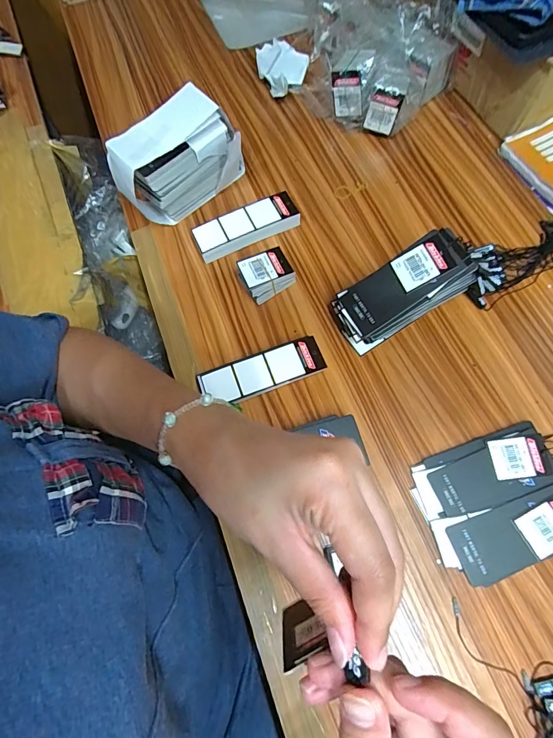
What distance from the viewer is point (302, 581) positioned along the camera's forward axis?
16.5cm

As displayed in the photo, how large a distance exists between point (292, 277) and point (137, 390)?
0.227 m

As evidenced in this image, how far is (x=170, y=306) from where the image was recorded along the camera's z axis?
0.437 metres

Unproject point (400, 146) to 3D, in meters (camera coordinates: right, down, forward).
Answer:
(0.161, -0.287, 0.508)

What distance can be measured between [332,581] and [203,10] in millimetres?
807

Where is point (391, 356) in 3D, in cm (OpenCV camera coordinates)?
(11.9, -1.3, 40.5)

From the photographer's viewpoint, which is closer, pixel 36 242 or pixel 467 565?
pixel 467 565

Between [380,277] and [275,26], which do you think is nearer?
[380,277]

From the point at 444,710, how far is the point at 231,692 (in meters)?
0.315

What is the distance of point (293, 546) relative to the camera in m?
0.168

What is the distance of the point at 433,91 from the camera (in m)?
0.521

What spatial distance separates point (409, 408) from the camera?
0.386 m

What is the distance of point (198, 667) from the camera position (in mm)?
311

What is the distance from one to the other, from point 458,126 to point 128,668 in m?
0.647

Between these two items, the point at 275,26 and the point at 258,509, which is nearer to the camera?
the point at 258,509

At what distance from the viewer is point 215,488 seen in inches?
7.30

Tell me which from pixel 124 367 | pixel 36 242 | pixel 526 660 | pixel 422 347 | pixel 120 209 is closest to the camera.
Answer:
pixel 124 367

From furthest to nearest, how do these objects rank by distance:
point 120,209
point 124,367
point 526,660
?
point 120,209 → point 526,660 → point 124,367

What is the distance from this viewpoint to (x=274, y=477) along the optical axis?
0.544ft

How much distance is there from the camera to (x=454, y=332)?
41.0 cm

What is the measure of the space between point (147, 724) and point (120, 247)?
1.809ft

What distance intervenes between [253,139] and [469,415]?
0.429 metres

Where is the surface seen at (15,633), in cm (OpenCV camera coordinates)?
(-11.8, 12.0, 17.8)
